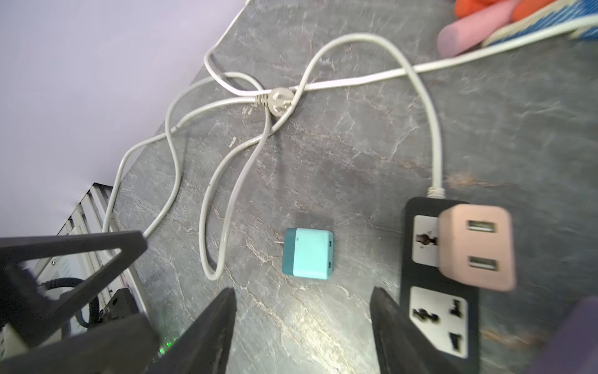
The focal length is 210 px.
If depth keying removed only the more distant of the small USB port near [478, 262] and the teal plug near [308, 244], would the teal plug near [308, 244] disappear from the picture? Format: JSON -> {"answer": "yes"}
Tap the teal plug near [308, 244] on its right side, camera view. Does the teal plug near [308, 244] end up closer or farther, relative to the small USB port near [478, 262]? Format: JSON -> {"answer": "farther"}
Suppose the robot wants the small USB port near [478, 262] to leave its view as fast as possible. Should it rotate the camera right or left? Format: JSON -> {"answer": "left"}
